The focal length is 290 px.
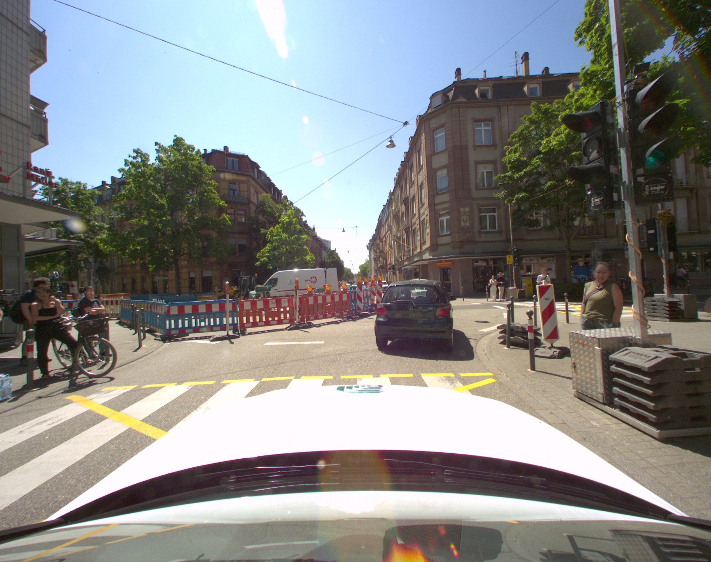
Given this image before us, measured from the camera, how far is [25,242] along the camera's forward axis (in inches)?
332

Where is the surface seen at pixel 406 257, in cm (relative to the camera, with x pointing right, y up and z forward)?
(631, 289, 3486)

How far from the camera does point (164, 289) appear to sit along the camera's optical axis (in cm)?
3961

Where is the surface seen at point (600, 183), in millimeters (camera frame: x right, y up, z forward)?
(2780, 1095, 3209)

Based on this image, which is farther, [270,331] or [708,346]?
[270,331]

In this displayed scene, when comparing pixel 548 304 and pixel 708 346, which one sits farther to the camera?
pixel 548 304

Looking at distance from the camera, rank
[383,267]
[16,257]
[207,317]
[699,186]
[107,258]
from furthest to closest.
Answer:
[383,267], [107,258], [699,186], [207,317], [16,257]

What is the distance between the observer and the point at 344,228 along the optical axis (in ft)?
133

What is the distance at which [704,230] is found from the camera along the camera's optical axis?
73.6 feet

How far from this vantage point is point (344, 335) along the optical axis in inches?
311

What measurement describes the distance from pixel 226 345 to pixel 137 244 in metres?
28.5

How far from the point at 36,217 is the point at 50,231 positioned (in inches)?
106

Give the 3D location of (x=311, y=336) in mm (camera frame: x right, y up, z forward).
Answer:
(-1197, -1493, 7783)

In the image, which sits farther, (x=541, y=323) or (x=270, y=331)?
(x=270, y=331)

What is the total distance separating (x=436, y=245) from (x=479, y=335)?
17714mm

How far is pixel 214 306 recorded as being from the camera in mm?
9233

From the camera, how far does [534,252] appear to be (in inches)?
857

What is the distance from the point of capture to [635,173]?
9.52 ft

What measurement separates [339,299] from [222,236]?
28874mm

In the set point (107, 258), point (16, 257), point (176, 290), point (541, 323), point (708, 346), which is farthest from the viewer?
point (107, 258)

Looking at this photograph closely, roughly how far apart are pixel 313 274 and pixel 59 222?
1383cm

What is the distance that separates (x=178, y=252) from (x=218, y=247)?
26.9 feet

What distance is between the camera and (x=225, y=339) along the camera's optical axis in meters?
8.46
